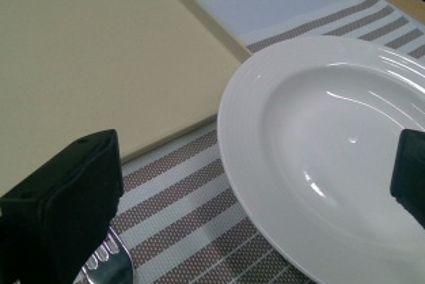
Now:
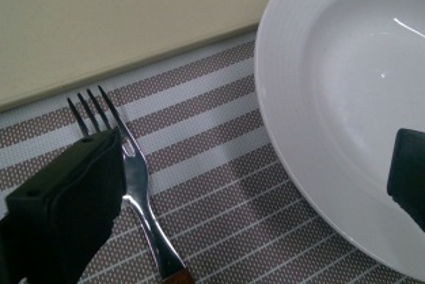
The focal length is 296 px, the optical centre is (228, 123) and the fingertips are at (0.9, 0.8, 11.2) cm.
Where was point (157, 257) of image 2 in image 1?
out of view
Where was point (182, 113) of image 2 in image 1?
[161, 202]
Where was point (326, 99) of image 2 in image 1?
[290, 166]
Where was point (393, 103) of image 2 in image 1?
[349, 160]
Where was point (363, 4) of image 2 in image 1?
[300, 85]
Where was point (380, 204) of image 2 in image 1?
[360, 254]
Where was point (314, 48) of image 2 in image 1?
[269, 124]
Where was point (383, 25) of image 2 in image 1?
[322, 98]
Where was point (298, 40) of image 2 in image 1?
[252, 119]
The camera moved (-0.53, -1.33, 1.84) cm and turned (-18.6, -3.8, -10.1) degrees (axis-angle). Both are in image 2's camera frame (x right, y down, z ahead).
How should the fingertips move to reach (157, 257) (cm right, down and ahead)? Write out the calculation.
Match in image 1: out of view, so can't triangulate
Depth by eye ≈ 15.4 cm
Right of the camera = (x - centre x) * depth / focal length = (157 - 228) * 15.4 / 296 = -3.7 cm
Down from the camera = (y - centre y) * depth / focal length = (257 - 123) * 15.4 / 296 = 7.0 cm
Offset = (right, down, depth) - fingertips = (-3.7, 7.0, 15.4) - (0.9, 0.8, 11.2) = (-4.6, 6.2, 4.2) cm
If I closed now, would that point be between the fingertips? no
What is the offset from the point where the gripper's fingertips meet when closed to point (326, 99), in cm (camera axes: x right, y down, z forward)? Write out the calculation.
Match in image 1: (290, 166)
Lens distortion: small
Without the rotation = (290, 166) rotated by (18.6, 3.8, 10.1) degrees = (311, 82)
Shift in y = 82 - 99 = -17 px
Pixels from centre = 82 - 123 = -41 px
Depth = (focal length * move down - pixels from centre * move ahead) / shift = (296 * (-1.33) - (-41) * 1.84) / (-17) = (-393.68 - (-75.44)) / (-17) = -318.24 / (-17) = 18.7 cm
Right of the camera = (x - centre x) * depth / focal length = (326 - 228) * 18.7 / 296 = 6.2 cm
Down from the camera = (y - centre y) * depth / focal length = (99 - 123) * 18.7 / 296 = -1.5 cm
Offset = (right, down, depth) - fingertips = (6.2, -1.5, 18.7) - (0.9, 0.8, 11.2) = (5.3, -2.3, 7.5) cm
If I closed now, would that point be between the fingertips? no
